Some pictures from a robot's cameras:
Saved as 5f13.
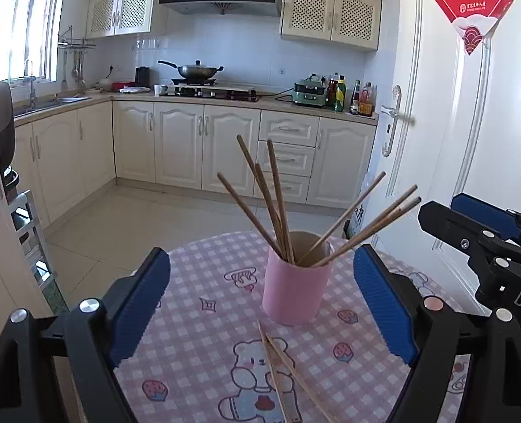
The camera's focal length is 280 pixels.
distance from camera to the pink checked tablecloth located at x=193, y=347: 0.303 m
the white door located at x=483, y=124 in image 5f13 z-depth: 0.424 m
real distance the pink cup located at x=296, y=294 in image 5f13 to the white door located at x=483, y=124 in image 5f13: 0.523 m
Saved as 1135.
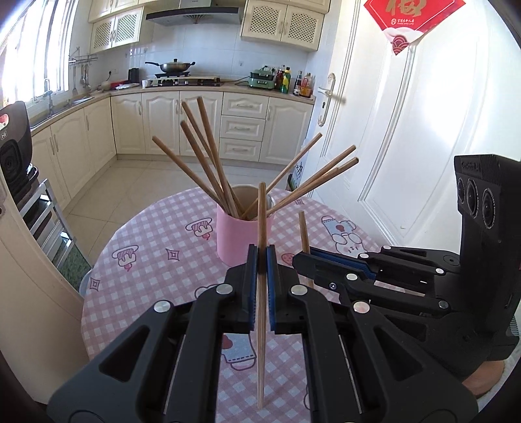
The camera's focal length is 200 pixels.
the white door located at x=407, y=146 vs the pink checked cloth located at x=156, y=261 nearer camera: the pink checked cloth
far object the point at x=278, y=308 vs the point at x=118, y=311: the point at x=118, y=311
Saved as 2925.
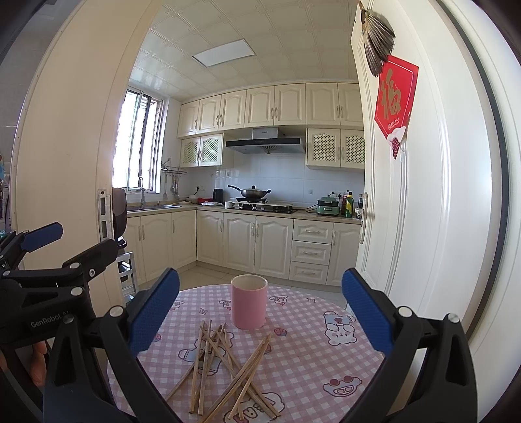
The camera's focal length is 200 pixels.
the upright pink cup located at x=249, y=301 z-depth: 0.385 m
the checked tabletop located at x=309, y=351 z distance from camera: 0.317 m
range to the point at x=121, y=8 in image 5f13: 1.661 m
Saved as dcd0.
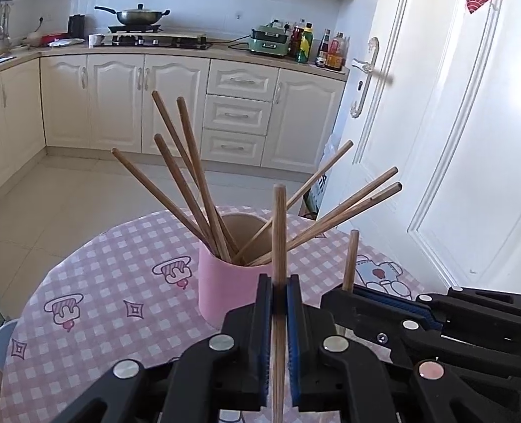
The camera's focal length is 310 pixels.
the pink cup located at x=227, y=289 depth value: 0.277 m
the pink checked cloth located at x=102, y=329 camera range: 0.286 m
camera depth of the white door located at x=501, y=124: 0.378 m
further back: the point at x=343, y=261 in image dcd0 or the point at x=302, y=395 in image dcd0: the point at x=343, y=261 in image dcd0
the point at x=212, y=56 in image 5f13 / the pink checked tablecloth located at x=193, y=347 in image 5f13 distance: 2.342 m
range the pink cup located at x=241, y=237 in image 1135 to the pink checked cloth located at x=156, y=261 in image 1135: 0.154 m
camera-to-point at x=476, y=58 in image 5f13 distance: 0.392 m
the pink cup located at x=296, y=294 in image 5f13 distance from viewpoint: 0.320 m
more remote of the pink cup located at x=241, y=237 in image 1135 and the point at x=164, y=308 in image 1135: the pink cup located at x=241, y=237 in image 1135
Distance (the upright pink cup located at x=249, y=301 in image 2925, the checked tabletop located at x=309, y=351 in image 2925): 0.165 m
